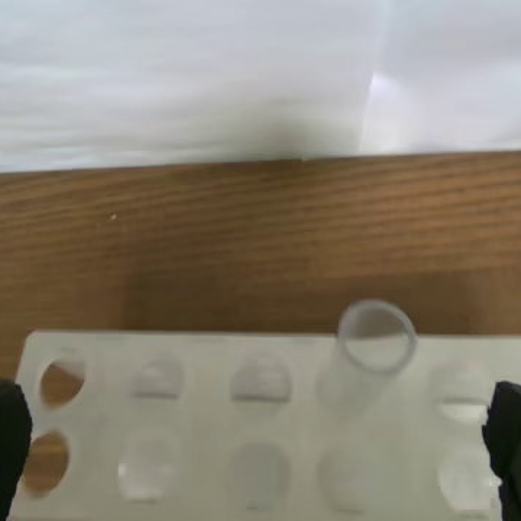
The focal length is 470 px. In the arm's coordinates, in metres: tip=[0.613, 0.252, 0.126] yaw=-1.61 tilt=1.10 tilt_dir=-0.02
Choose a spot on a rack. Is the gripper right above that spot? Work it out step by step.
Rack: at (227, 433)
Where the gripper would land: (274, 438)
Offset right in the picture: about -0.014 m
Offset up in the picture: about 0.000 m
Picture right, in the arm's axes = (cos(yaw), sin(yaw)) = (cos(-1.61), sin(-1.61)) = (-0.039, -0.999)
Picture up, in the arm's axes = (-sin(yaw), cos(yaw)) = (0.999, -0.039)
Move = offset right * picture right + offset up * picture up = -0.014 * (-0.039, -0.999) + 0.000 * (0.999, -0.039) = (0.001, 0.014) m
Goal = tip + move = (0.613, 0.252) + (0.001, 0.014) = (0.614, 0.266) m
Length of the move = sqrt(0.001^2 + 0.014^2) = 0.014 m
Lined up (within 0.02 m)? 0.014 < 0.02, so yes
